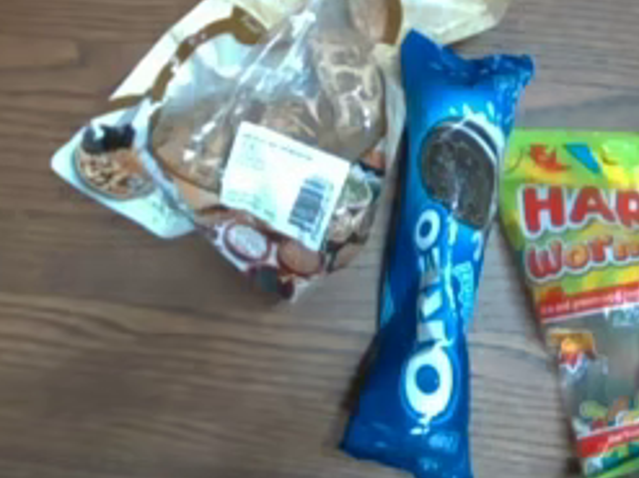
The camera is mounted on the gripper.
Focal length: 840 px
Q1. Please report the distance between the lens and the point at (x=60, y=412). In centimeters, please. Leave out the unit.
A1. 39.5

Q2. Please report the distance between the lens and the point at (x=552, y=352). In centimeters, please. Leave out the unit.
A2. 39.2

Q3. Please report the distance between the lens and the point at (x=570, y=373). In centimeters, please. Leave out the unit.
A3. 38.3

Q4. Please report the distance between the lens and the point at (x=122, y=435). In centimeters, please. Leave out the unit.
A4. 39.3

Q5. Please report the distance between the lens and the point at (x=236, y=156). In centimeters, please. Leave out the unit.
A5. 35.1

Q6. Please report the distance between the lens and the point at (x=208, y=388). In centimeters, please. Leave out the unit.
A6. 39.4

